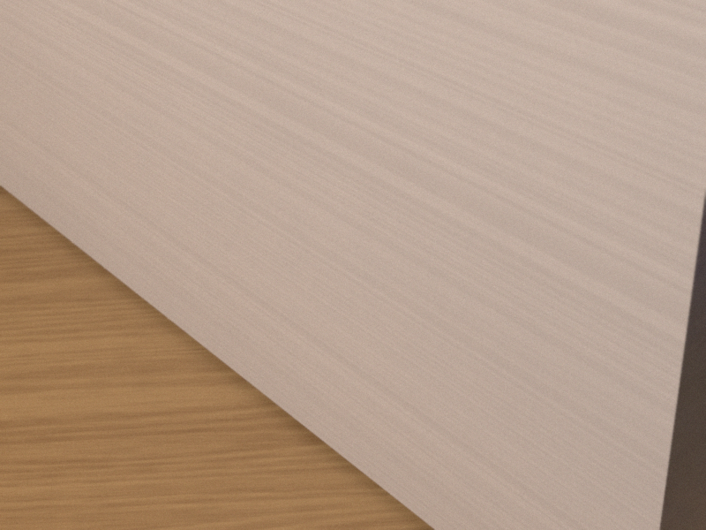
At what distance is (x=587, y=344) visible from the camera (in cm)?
19.1

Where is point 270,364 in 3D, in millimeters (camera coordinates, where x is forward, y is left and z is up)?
(290, 21, -25)

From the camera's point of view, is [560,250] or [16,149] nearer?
[560,250]

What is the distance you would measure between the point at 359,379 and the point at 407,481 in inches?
1.03

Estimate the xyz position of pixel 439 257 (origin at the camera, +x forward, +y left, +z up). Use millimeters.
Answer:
(213, -16, 1)

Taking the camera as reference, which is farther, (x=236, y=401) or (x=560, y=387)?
(x=236, y=401)

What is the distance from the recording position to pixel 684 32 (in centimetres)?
14.9

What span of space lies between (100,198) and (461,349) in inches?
5.87

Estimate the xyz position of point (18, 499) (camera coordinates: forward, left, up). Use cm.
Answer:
(27.9, 8.1, -5.7)

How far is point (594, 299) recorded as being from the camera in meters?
0.185

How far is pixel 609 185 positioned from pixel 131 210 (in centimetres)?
17.6

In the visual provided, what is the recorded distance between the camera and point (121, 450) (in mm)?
291

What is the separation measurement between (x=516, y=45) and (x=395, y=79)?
3.2 centimetres

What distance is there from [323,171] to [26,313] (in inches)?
5.72

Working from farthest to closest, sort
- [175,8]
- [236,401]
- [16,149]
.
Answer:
[16,149]
[236,401]
[175,8]

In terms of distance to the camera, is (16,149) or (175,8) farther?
(16,149)

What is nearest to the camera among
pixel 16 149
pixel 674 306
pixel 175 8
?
pixel 674 306

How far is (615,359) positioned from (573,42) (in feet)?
0.175

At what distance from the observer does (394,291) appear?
23.0 cm

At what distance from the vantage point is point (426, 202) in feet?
0.685

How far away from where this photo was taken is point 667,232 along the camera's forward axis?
6.55 inches

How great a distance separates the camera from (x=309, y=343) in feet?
0.882

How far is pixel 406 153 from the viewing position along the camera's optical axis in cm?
20.7
